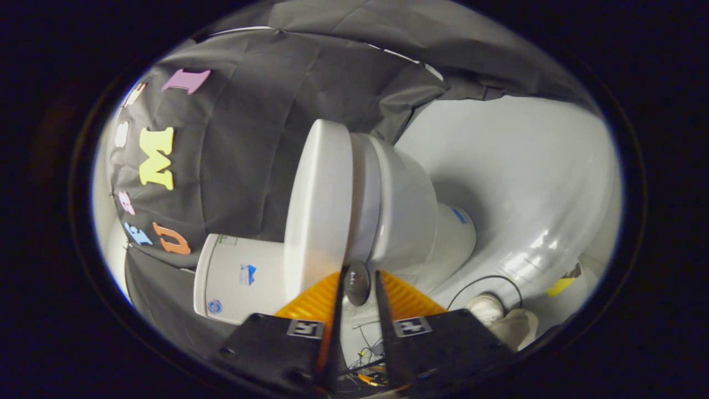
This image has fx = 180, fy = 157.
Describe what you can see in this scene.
A white toilet stands on a shiny light grey floor, seen sideways through a wide fisheye lens. Behind it hangs dark cloth decorated with colorful letters. A gripper with orange parts is visible at the bottom edge of the view.
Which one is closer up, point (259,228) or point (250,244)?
Point (250,244).
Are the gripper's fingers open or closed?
The gripper is open, with a gap between its two fingers.
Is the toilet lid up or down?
The toilet lid is down.
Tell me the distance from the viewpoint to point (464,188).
Approx. 20.1in.
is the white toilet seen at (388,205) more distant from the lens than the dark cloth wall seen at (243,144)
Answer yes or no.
No.
